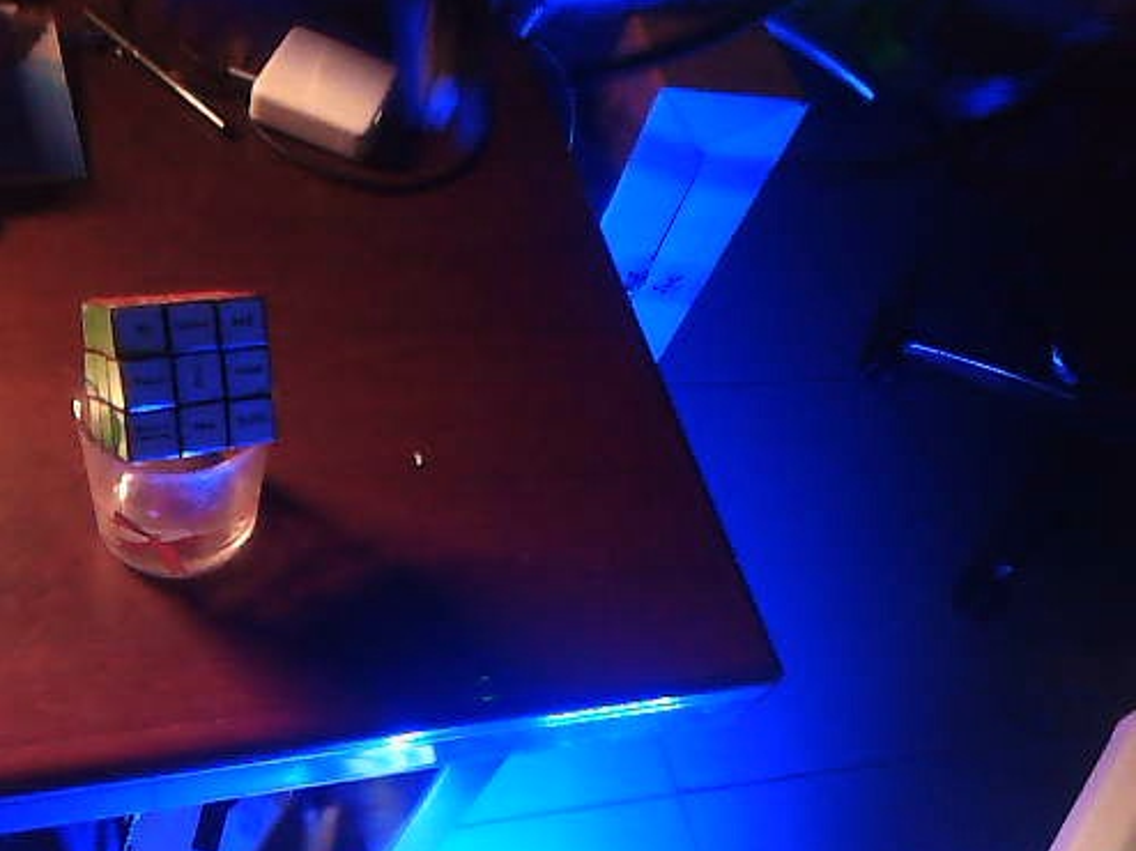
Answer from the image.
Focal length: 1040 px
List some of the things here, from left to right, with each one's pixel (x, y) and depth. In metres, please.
clear glass cup: [187, 516]; 0.441 m
rubik's cube: [189, 376]; 0.390 m
white box: [700, 159]; 0.785 m

